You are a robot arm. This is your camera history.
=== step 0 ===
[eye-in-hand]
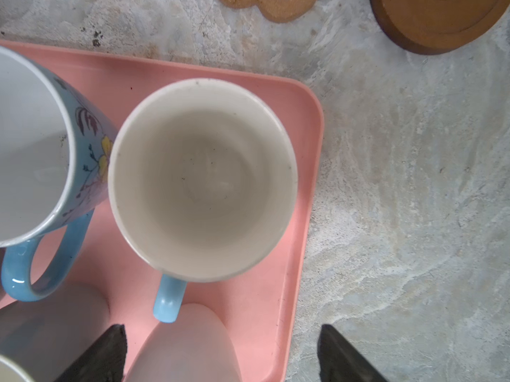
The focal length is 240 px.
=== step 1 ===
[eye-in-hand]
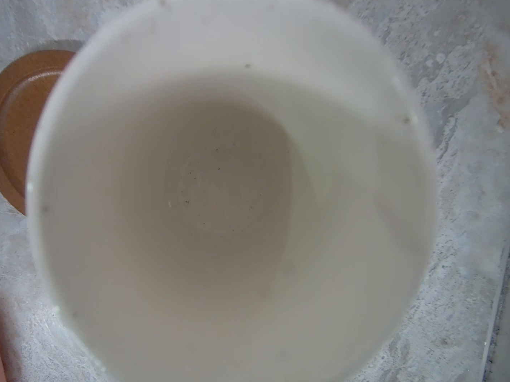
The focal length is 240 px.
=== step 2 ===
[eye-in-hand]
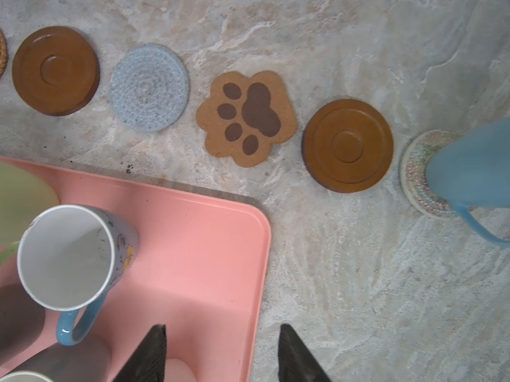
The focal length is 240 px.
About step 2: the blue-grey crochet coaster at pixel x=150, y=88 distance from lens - 30.2 cm
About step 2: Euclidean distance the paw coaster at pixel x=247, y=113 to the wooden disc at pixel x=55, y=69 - 25.8 cm
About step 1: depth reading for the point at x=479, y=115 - 20.3 cm
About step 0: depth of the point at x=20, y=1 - 17.3 cm
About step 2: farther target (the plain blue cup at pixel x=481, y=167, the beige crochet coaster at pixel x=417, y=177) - The beige crochet coaster
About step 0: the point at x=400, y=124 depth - 23.4 cm
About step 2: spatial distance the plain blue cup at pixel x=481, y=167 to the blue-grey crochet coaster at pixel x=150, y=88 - 36.0 cm
